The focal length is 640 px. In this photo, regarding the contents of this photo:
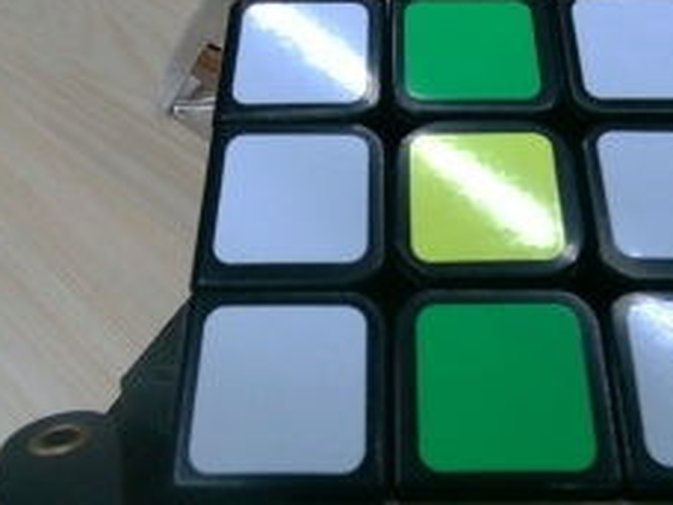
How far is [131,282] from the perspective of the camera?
27.6 centimetres

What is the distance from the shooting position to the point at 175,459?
2.63 inches

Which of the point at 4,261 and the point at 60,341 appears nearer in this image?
the point at 60,341

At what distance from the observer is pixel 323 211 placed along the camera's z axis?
78 millimetres

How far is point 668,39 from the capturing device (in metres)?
0.084

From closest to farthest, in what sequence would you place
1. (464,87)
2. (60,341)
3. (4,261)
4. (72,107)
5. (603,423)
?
(603,423), (464,87), (60,341), (4,261), (72,107)

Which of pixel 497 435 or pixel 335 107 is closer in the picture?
pixel 497 435

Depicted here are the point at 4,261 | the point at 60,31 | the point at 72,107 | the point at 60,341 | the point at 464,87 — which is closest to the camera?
the point at 464,87

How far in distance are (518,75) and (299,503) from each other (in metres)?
0.059

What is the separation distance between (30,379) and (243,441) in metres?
0.223

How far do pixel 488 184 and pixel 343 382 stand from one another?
3.0 cm

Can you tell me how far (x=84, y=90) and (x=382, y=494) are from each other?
1.044 feet

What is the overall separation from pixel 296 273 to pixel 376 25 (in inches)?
1.53

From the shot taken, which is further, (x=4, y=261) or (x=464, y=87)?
(x=4, y=261)

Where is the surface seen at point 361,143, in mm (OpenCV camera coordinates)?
(3, -14, 82)

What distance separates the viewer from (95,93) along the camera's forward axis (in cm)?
33.3

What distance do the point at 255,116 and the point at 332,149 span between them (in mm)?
11

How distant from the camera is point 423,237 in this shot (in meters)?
0.075

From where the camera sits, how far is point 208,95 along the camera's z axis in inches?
12.66

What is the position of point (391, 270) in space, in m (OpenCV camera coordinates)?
(0.007, 0.002, 0.076)

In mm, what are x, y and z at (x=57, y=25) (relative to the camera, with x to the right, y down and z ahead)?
(-148, -122, 361)

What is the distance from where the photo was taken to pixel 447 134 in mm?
81

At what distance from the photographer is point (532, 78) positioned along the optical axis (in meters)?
0.083
